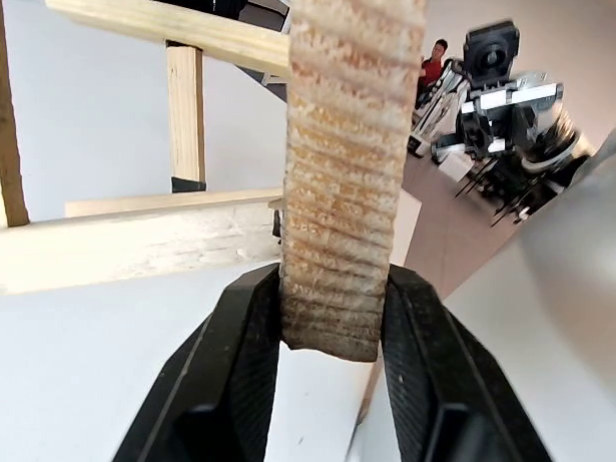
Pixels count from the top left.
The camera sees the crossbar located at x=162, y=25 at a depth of 162 mm.
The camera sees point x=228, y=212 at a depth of 105 mm.
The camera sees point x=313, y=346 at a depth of 85 mm.
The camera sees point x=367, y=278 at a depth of 79 mm.
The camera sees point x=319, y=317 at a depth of 83 mm.
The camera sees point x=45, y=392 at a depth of 195 mm.
